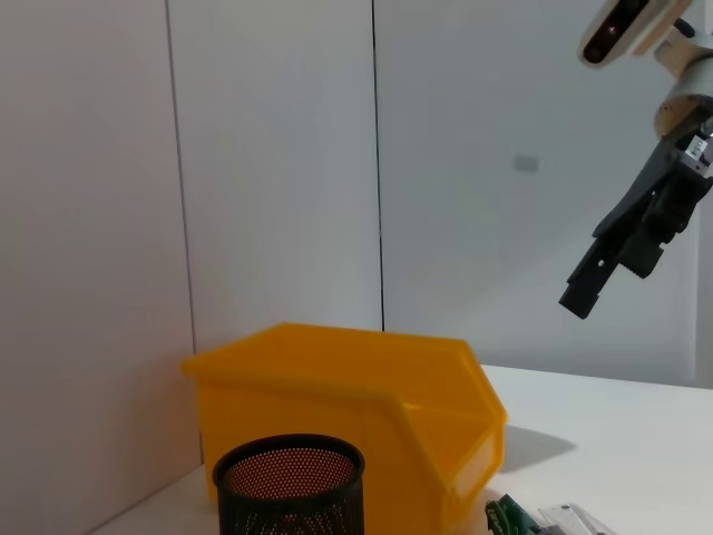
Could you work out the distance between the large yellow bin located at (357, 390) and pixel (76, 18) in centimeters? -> 32.0
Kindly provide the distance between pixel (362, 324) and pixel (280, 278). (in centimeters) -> 21.8
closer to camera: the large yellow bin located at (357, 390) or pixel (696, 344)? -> large yellow bin located at (357, 390)
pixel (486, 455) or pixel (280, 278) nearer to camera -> pixel (486, 455)
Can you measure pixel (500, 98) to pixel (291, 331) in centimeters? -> 44.1
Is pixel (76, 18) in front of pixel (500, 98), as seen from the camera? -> yes
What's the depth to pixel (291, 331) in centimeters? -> 61.9
